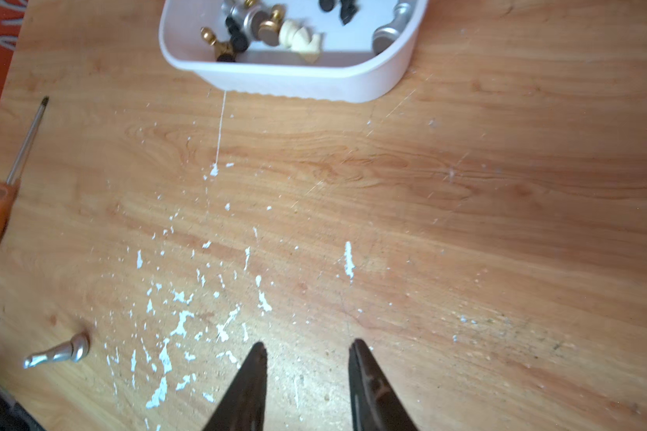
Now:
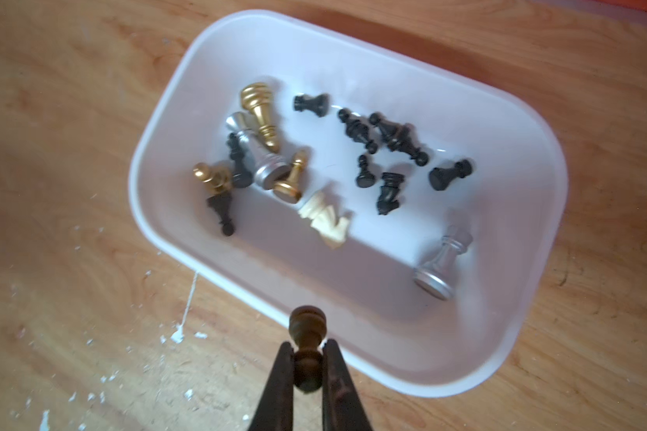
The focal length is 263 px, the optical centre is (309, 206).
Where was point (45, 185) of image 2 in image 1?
[118, 111]
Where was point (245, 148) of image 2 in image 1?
[237, 16]
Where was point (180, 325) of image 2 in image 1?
[215, 164]
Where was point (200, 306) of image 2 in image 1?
[226, 145]
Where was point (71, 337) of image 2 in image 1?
[147, 199]
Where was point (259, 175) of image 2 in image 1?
[247, 23]
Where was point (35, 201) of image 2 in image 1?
[113, 124]
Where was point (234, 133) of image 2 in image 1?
[229, 15]
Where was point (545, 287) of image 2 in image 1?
[494, 20]
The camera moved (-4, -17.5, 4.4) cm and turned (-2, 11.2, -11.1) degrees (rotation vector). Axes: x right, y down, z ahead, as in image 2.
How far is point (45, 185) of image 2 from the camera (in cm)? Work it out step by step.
In image 1: (118, 111)
Lens distortion: small, but non-square pixels can throw off triangulation
Depth by eye ≈ 26.8 cm
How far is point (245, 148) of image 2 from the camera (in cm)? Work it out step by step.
In image 1: (237, 16)
Lens distortion: small, but non-square pixels can throw off triangulation
Depth by eye ≈ 22.0 cm
